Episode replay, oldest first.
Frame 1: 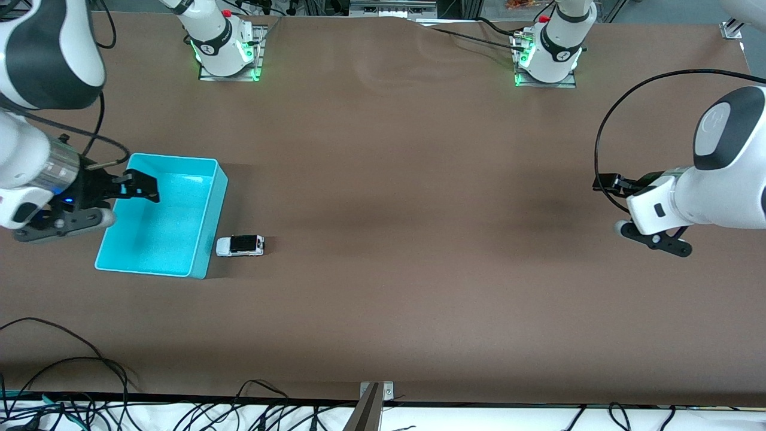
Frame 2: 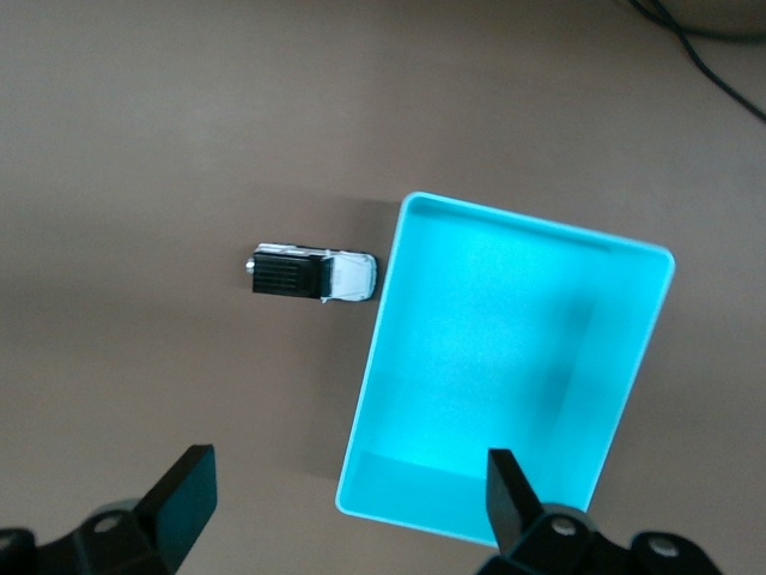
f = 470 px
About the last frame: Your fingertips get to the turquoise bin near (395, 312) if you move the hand 2.2 centimetres right, 0.6 centimetres up and 27.6 centimetres forward.
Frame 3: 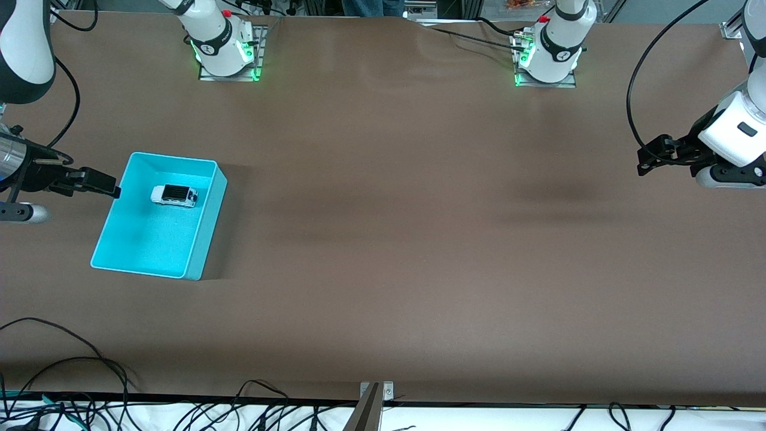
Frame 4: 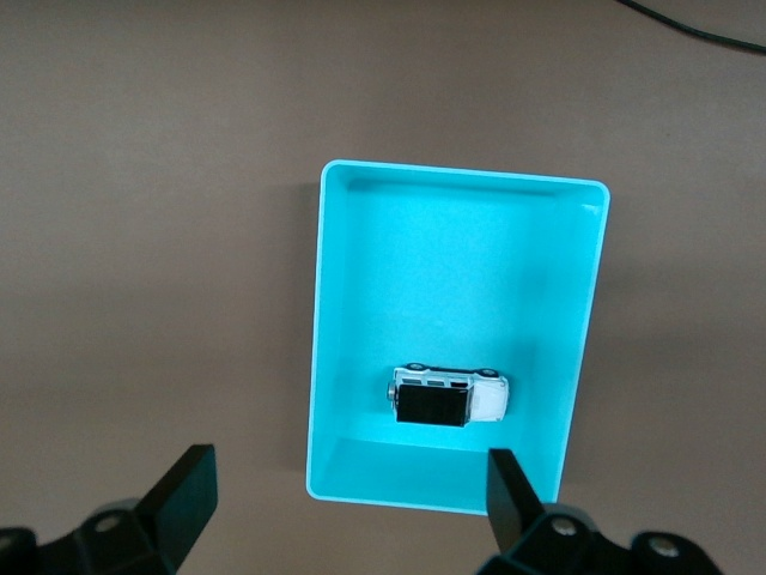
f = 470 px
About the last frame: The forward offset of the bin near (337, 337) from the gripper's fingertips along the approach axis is 28.2 centimetres.
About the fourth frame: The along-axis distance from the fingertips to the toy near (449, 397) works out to 26.9 centimetres.
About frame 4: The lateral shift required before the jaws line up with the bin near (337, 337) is 3.2 centimetres left.
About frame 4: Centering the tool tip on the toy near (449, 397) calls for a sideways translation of 7.4 centimetres right.
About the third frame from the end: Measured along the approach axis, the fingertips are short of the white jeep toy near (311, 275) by 23.4 centimetres.
